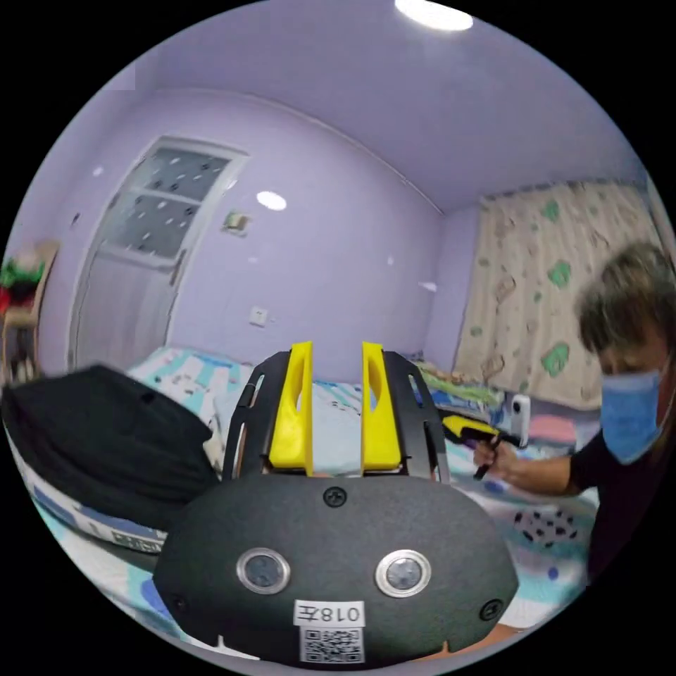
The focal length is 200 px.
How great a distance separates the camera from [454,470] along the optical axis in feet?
1.837
